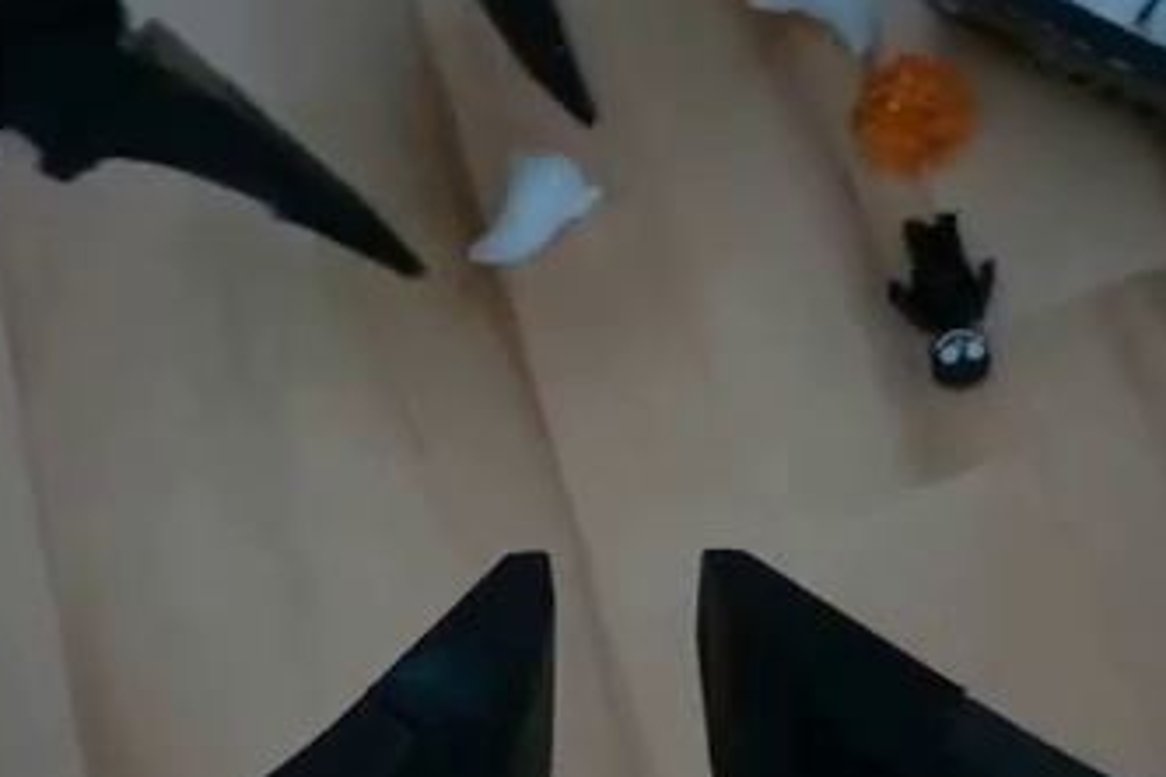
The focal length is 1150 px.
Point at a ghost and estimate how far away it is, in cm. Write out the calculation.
Location: (533, 208)
Edge pixels: (478, 260), (577, 161)
Apparent span = √((577 - 478)² + (260 - 161)²) = 140 px
Real span ≈ 3.2 cm
Distance = focal length · real span / apparent span = 1150 · 3.2 / 140 = 26.3 cm
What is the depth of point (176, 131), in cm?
20.8
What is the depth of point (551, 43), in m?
0.228
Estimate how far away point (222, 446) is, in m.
0.280
